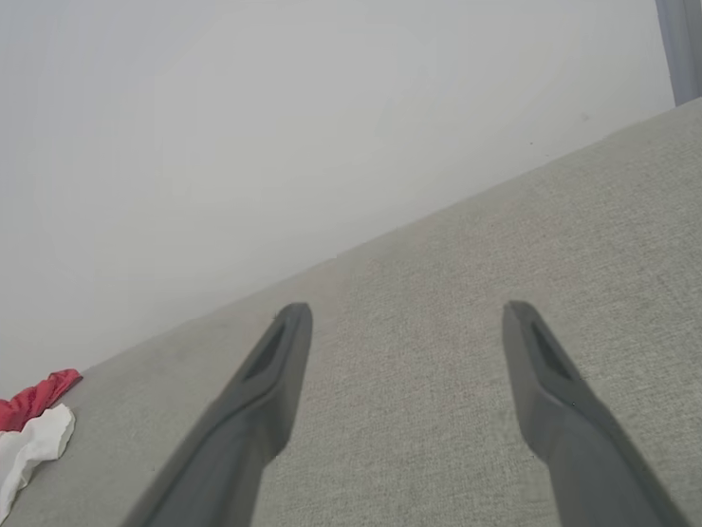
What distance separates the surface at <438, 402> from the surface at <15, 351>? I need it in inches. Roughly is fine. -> The distance of the surface at <438, 402> from the surface at <15, 351> is about 32 inches.
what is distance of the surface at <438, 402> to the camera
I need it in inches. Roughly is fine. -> The distance from the camera to the surface at <438, 402> is 10 inches.
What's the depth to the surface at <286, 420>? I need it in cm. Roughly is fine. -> The camera is separated from the surface at <286, 420> by 9 centimetres.
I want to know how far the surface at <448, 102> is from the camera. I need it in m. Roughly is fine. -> From the viewpoint of this photo, the surface at <448, 102> is 0.53 metres away.
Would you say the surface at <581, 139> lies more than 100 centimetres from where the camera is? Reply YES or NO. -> NO
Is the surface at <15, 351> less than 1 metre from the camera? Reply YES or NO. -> YES
